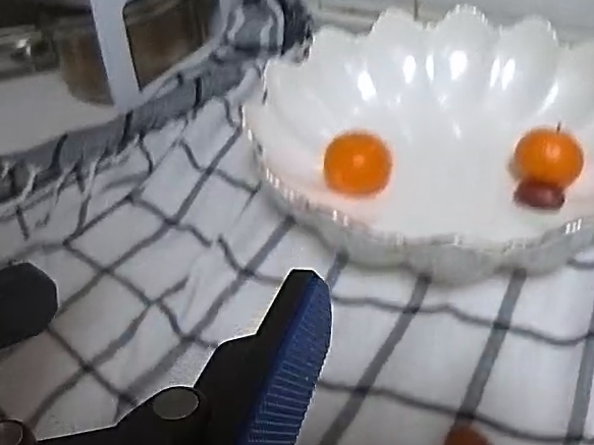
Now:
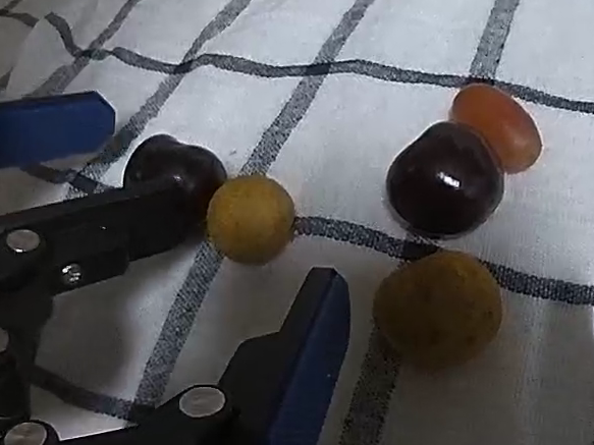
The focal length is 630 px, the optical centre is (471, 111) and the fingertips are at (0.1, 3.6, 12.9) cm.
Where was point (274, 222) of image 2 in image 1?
out of view
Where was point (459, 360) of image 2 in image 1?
out of view
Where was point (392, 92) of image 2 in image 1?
[409, 416]
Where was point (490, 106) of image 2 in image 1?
[469, 443]
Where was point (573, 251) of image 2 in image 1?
out of view
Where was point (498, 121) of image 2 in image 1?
out of view
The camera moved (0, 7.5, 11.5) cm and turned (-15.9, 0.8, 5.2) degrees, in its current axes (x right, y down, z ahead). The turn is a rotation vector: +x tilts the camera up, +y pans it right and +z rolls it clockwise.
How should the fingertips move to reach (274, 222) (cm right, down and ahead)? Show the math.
In image 1: out of view, so can't triangulate
Depth by eye ≈ 14.9 cm
Right of the camera ≈ -4.9 cm
Down from the camera ≈ 2.7 cm
Offset = (right, down, depth) - fingertips = (-4.9, 2.7, 14.9) - (0.1, 3.6, 12.9) = (-5.0, -0.9, 2.0) cm
If I closed now, would that point be between the fingertips? no
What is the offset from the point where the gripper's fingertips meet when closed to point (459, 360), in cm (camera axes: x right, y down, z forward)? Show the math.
In image 1: out of view, so can't triangulate
Depth by eye ≈ 13.0 cm
Right of the camera ≈ -0.3 cm
Down from the camera ≈ 5.4 cm
Offset = (right, down, depth) - fingertips = (-0.3, 5.4, 13.0) - (0.1, 3.6, 12.9) = (-0.4, 1.8, 0.1) cm
If I closed now, would that point be between the fingertips? maybe
